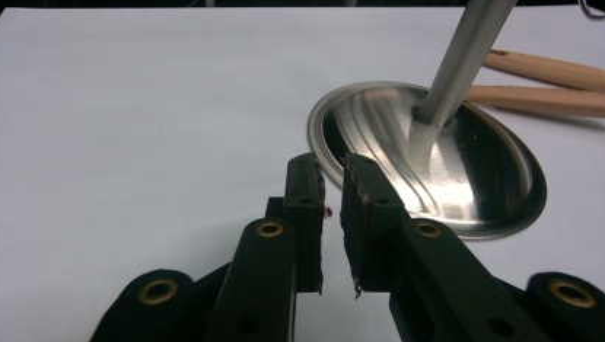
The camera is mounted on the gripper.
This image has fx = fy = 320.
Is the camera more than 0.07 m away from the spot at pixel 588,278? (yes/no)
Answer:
yes
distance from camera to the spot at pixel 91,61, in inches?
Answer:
Roughly 9.1 in.
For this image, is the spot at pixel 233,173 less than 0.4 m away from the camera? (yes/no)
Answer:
yes
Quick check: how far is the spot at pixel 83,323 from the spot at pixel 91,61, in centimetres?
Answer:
Estimated: 19.9 cm.
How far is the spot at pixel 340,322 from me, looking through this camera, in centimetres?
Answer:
Its depth is about 11.9 cm.
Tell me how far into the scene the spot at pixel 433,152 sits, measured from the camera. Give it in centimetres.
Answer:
Its depth is about 18.8 cm.
